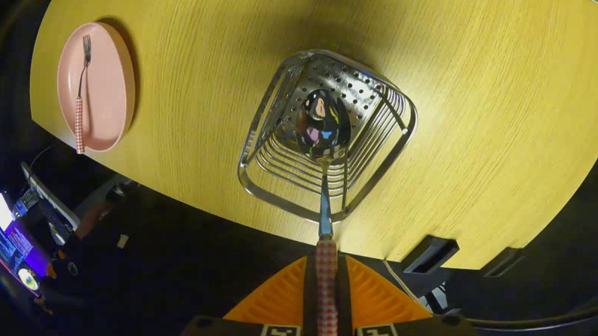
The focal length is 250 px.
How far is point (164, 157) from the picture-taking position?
0.929 feet

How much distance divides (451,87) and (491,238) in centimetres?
24.1

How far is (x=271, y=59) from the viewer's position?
7.78 inches

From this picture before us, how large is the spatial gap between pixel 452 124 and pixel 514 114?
7.3cm

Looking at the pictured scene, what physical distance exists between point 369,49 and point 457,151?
13.6 centimetres

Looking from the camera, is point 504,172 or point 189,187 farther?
point 189,187

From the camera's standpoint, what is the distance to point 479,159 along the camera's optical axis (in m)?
0.198

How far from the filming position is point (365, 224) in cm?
27.2

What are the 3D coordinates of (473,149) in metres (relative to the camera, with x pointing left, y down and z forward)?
(-0.168, -0.020, 0.195)

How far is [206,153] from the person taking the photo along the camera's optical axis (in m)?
0.265

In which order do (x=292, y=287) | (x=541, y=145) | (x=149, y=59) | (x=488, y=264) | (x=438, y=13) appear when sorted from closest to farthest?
1. (x=292, y=287)
2. (x=438, y=13)
3. (x=541, y=145)
4. (x=149, y=59)
5. (x=488, y=264)

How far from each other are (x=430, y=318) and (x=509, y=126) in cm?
22.2

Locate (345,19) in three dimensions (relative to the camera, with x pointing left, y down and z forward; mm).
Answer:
(-34, -138, 165)

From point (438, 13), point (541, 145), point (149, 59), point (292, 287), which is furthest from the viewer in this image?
point (149, 59)

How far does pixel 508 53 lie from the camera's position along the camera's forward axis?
0.450 ft

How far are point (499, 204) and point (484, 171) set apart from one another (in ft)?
0.214

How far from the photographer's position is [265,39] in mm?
189

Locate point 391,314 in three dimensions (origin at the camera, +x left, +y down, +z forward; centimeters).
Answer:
(-3.4, 6.6, 7.5)

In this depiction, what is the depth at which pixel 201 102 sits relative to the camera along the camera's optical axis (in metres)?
0.234

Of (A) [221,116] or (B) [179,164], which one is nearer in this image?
(A) [221,116]

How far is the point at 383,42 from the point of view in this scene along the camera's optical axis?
6.63 inches

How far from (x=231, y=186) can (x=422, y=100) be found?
22.9cm

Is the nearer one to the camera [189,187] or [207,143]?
[207,143]
